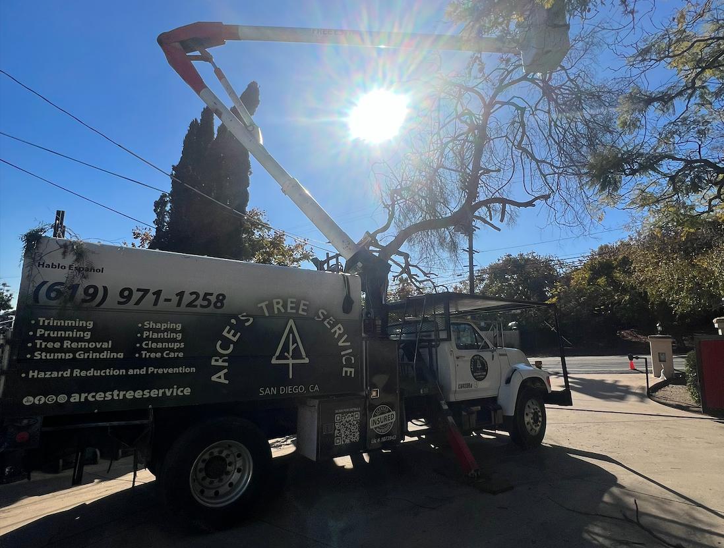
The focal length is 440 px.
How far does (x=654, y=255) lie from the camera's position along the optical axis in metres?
24.7

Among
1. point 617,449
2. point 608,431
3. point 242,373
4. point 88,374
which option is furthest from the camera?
point 608,431

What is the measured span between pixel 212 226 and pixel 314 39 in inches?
303

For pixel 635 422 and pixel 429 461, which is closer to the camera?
pixel 429 461

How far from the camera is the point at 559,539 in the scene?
4.15 m

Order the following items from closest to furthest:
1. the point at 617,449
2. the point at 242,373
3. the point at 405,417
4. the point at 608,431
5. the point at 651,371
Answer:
1. the point at 242,373
2. the point at 405,417
3. the point at 617,449
4. the point at 608,431
5. the point at 651,371

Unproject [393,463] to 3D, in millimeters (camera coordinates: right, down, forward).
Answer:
(506, 3001, 6996)

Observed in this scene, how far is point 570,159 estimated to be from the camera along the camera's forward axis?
33.1 feet

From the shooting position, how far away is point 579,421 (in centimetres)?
1010

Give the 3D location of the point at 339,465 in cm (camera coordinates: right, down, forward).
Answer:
(-35, 303, 700)

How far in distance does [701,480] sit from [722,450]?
2.03 metres

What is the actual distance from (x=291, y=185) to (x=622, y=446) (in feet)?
25.4

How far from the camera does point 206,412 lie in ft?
15.5

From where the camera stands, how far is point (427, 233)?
11312mm

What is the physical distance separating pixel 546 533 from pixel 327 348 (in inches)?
117

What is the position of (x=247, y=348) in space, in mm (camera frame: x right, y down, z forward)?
(-1260, 817, 4867)

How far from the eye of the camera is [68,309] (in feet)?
13.3

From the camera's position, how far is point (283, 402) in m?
5.20

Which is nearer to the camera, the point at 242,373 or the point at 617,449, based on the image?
the point at 242,373

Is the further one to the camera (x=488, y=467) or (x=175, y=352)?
(x=488, y=467)

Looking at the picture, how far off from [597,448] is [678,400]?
19.8 ft

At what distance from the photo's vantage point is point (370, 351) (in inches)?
229

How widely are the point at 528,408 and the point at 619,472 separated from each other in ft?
5.76
